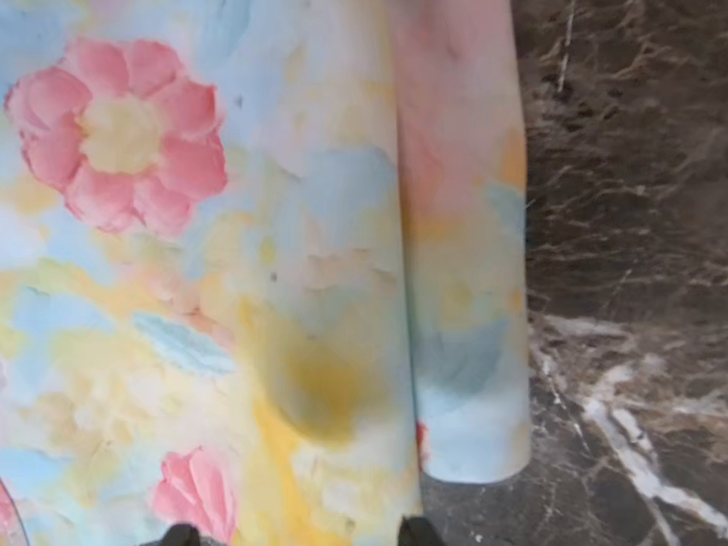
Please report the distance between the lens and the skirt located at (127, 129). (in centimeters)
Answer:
around 11.3 cm
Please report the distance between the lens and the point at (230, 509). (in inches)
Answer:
around 5.3 in
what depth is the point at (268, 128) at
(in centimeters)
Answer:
around 10.9 cm
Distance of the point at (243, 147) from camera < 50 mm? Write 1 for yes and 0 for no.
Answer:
0
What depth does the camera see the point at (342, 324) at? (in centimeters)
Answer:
around 11.5 cm
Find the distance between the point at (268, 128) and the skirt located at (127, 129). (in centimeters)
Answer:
around 3.5 cm
